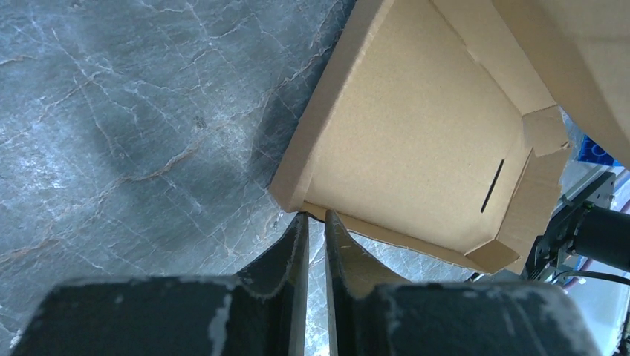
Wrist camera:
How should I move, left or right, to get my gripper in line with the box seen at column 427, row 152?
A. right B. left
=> A.
